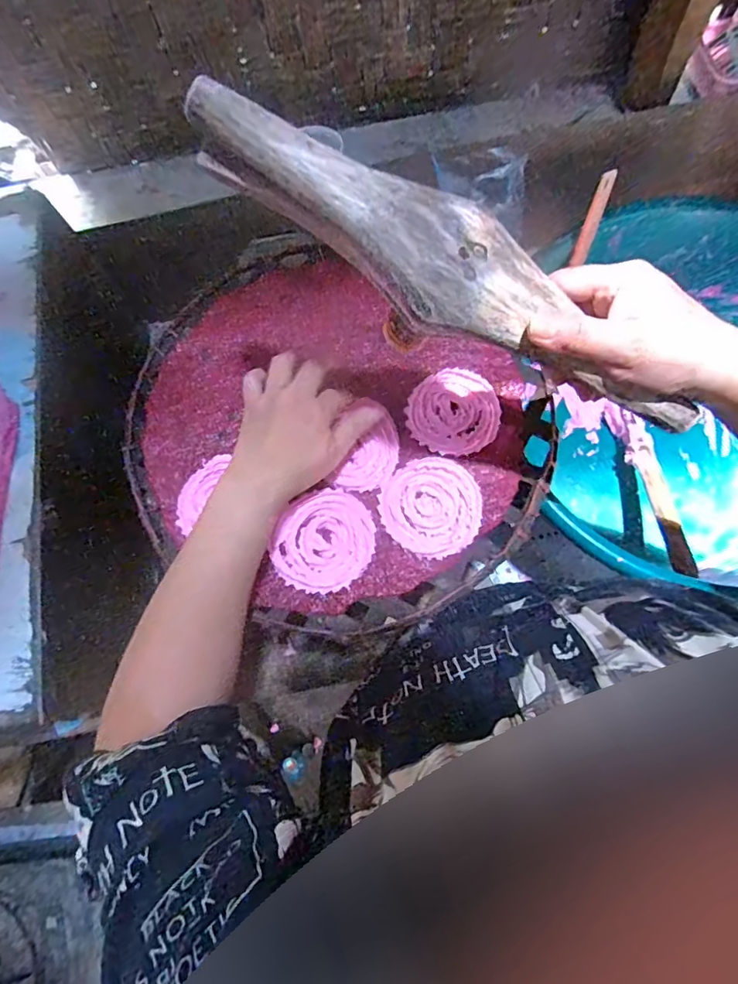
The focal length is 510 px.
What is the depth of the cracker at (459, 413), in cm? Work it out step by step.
Opposite edges: (404, 413), (501, 413)
True size across the view ≈ 8.7 cm
Size in the image = 501 - 404 = 97 px
Depth = focal length · true size / size in the image = 510 · 8.7 / 97 = 45.7 cm
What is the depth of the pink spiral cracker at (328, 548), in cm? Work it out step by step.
Opposite edges: (324, 488), (324, 595)
True size across the view ≈ 9.0 cm
Size in the image = 595 - 488 = 107 px
Depth = focal length · true size / size in the image = 510 · 9.0 / 107 = 42.9 cm
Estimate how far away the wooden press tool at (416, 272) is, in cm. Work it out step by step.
Opposite edges: (189, 86), (677, 433)
True size across the view ≈ 33.0 cm
Size in the image = √((677 - 189)² + (433 - 86)²) = 599 px
Depth = focal length · true size / size in the image = 510 · 33.0 / 599 = 28.1 cm
